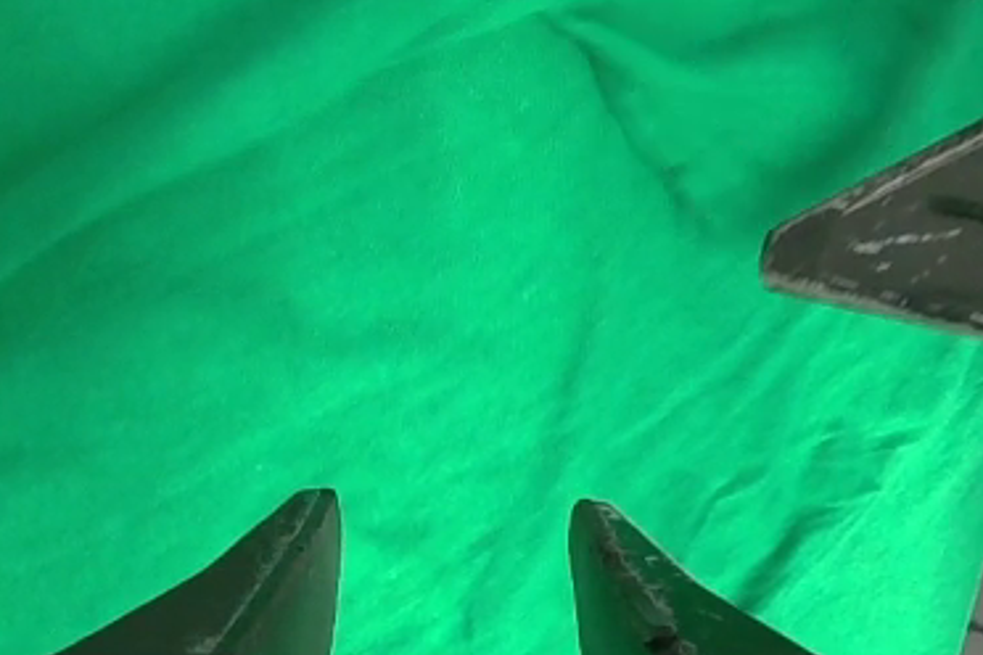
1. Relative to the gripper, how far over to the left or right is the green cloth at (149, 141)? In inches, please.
1.9 left
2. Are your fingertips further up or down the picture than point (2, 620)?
up
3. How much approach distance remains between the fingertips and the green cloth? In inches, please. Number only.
2.0
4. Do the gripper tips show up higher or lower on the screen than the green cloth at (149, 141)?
lower
